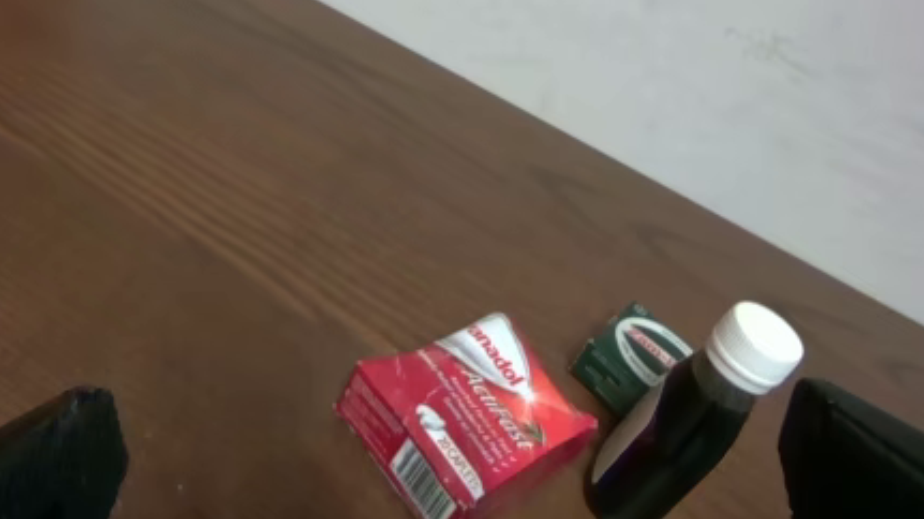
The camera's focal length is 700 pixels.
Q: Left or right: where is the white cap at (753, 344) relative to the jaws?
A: Right
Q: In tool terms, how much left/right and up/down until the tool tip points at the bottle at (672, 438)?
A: Right: 9.4 centimetres / down: 14.3 centimetres
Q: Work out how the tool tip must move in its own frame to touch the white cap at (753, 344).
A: Right: 11.8 centimetres / down: 9.8 centimetres / forward: 13.3 centimetres
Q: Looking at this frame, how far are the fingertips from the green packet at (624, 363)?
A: Around 28.5 centimetres
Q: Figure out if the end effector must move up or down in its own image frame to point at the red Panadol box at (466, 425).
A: Down
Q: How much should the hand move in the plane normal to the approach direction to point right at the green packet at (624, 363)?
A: Right: 9.7 centimetres / down: 17.1 centimetres
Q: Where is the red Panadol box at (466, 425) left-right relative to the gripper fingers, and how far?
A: Right: 1.2 centimetres
